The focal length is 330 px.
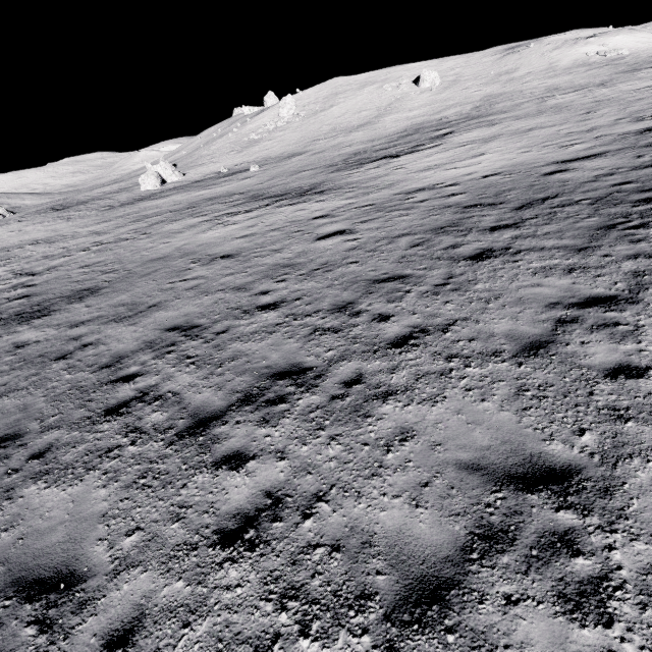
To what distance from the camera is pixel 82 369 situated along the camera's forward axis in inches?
323

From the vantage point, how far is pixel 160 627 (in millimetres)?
3295

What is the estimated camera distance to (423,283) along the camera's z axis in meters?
8.12

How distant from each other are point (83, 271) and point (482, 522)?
20204 mm

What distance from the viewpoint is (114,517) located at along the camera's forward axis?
4.47 meters

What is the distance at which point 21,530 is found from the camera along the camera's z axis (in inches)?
181

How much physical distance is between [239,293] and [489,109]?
1487 inches

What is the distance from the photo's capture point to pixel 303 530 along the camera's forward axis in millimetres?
3787

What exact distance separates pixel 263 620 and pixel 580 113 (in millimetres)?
33266

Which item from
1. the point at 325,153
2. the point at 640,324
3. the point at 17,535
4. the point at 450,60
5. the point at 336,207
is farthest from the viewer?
the point at 450,60

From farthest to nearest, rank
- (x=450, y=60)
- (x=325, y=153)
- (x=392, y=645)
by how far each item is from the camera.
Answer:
1. (x=450, y=60)
2. (x=325, y=153)
3. (x=392, y=645)

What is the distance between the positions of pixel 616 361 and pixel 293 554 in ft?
17.2

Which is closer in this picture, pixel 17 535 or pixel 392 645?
pixel 392 645

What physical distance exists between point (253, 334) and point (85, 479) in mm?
4036

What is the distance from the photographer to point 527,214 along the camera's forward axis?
34.4ft

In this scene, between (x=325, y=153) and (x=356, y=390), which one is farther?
(x=325, y=153)

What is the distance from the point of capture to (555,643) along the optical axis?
263 cm

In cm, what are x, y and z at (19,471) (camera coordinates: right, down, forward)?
(-527, 250, 562)

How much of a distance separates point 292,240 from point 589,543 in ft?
40.8

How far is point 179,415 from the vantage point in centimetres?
595

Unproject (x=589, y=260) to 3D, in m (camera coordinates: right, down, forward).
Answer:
(5.96, -1.49, 7.38)

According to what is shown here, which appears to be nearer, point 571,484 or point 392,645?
point 392,645

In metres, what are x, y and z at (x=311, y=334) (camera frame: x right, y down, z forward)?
(-0.33, 0.19, 7.27)
